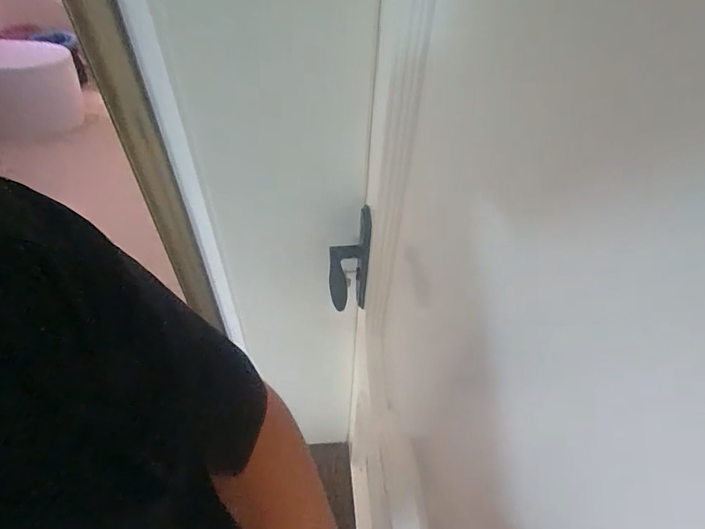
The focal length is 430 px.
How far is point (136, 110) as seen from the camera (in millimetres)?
704

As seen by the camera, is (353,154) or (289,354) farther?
(289,354)

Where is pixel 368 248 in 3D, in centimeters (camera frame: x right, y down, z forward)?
(2.5, -2.6, 69.9)

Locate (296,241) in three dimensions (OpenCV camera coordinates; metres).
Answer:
(-0.096, -0.039, 0.733)

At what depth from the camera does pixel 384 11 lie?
1.050 ft

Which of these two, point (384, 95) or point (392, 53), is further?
point (384, 95)

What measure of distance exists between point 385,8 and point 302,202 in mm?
383

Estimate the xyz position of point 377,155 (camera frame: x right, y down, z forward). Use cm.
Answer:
(3.2, -14.0, 55.1)

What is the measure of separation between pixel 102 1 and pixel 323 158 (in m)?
0.37

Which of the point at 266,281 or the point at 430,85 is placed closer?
the point at 430,85

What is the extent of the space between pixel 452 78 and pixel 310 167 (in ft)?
0.92

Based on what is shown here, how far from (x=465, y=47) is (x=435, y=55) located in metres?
0.03

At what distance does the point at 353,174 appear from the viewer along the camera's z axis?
0.60 m

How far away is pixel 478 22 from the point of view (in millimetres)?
289

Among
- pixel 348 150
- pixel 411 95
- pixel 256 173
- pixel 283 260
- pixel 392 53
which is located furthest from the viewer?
pixel 283 260

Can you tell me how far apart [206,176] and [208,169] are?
1.5 cm

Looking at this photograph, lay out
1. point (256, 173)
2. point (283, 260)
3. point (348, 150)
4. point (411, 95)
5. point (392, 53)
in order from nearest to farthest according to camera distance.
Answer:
point (392, 53), point (411, 95), point (348, 150), point (256, 173), point (283, 260)

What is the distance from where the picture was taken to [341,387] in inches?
33.02

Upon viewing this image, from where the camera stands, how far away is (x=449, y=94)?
40.1 centimetres

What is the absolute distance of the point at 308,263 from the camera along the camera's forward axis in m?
0.76

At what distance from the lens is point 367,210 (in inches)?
25.57

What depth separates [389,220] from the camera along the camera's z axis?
0.64 meters

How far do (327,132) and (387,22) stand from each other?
21.6cm
